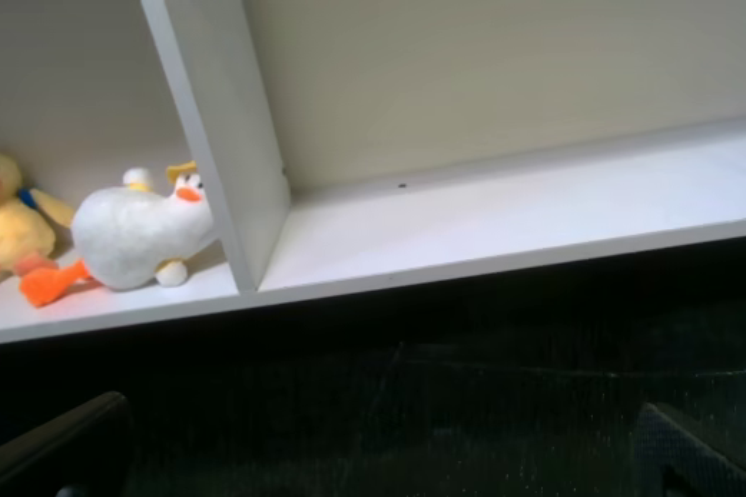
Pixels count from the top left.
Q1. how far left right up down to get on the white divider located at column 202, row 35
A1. 10.0cm left, 6.3cm up.

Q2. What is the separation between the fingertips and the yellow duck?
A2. Around 44.7cm.

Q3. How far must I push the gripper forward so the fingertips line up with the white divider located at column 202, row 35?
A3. Around 24.8cm.

